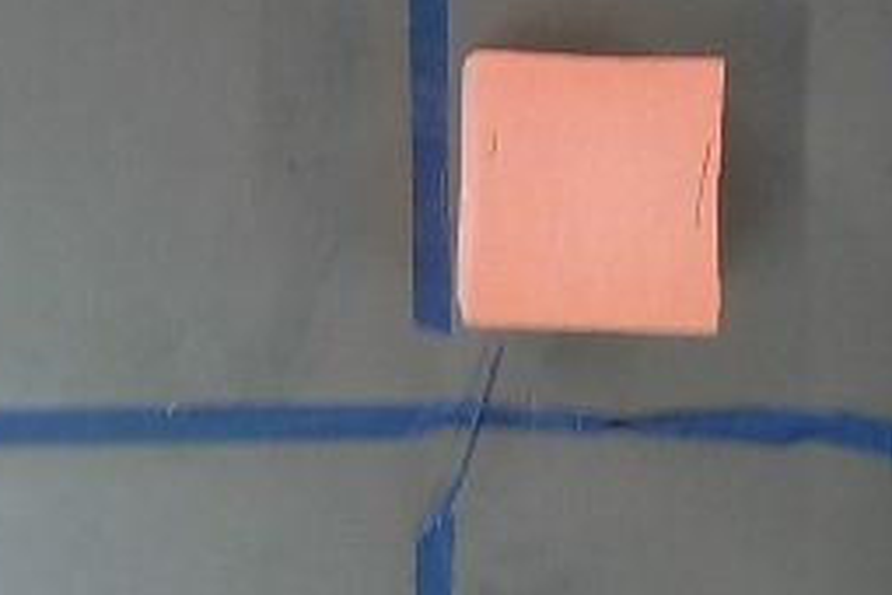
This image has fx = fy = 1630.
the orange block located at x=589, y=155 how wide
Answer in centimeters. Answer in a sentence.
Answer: A grasp on the orange block located at x=589, y=155 requires a jaw opening of about 5.8 centimeters.
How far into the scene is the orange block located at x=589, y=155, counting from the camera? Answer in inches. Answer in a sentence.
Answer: From the lens, the orange block located at x=589, y=155 is about 14.8 inches away.
